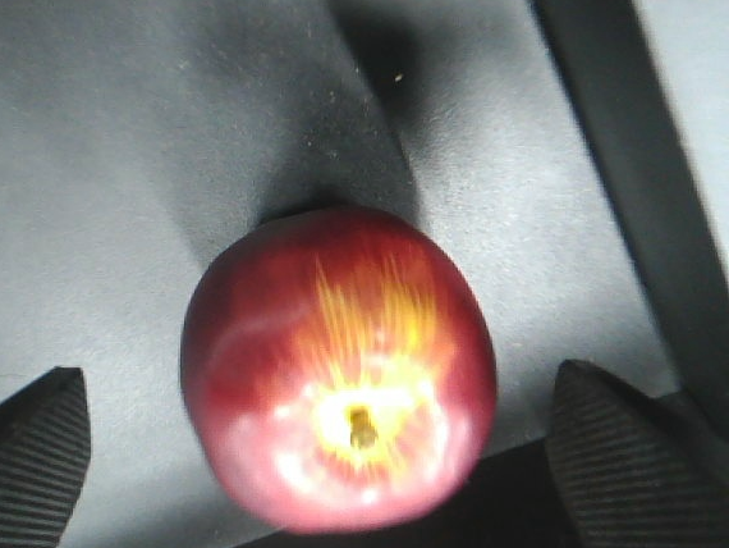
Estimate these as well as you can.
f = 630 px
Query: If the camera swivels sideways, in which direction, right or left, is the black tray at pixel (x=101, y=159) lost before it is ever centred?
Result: right
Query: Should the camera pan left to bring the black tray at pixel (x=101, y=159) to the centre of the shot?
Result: yes
